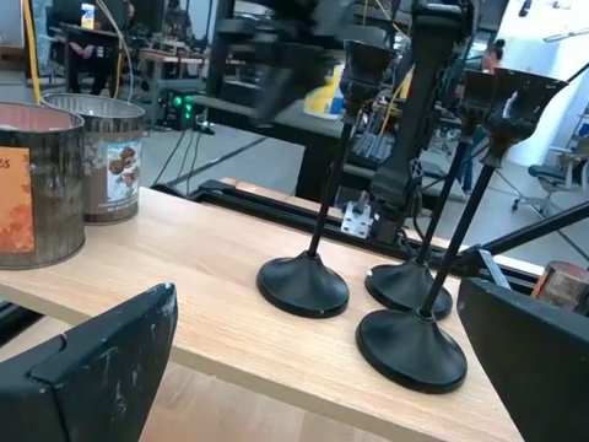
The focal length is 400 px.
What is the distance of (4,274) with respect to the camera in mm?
229

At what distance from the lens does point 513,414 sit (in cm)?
8.8

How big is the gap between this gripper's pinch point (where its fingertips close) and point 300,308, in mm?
152

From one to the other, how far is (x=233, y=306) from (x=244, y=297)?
0.044 ft

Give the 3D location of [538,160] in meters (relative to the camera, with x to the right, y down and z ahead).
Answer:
(3.103, -0.774, 5.171)

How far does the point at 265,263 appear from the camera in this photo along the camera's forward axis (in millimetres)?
297

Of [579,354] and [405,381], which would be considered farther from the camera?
[405,381]

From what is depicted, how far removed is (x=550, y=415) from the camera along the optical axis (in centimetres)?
7.7

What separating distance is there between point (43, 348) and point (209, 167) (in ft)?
11.156

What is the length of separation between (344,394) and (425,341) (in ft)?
0.199

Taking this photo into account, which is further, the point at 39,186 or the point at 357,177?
the point at 357,177

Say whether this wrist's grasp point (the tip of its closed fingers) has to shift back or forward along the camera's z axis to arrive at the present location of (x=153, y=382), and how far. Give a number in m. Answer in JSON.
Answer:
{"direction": "back", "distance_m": 0.020}

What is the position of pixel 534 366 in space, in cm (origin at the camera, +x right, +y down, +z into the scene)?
(4.8, 2.9, 8.1)

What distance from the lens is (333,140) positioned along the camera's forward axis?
3.560ft

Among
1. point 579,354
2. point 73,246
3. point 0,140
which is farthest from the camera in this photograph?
point 73,246

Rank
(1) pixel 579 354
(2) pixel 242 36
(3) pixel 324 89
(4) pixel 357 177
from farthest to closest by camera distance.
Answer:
(3) pixel 324 89, (4) pixel 357 177, (2) pixel 242 36, (1) pixel 579 354

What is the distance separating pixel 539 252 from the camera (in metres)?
3.192

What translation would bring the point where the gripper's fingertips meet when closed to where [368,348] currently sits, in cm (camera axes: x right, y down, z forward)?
(3.8, 5.4, 12.4)

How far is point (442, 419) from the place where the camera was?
0.668ft

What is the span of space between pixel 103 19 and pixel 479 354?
5.169 meters

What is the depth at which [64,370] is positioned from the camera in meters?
0.060

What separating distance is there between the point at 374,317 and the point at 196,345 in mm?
116

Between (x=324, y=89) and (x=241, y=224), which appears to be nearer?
(x=241, y=224)

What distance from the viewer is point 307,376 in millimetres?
210

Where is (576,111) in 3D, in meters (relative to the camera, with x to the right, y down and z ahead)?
(3.300, -1.288, 4.770)

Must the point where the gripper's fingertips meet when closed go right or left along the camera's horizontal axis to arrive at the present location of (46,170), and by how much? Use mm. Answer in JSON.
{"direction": "left", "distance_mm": 150}

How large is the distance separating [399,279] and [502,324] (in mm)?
219
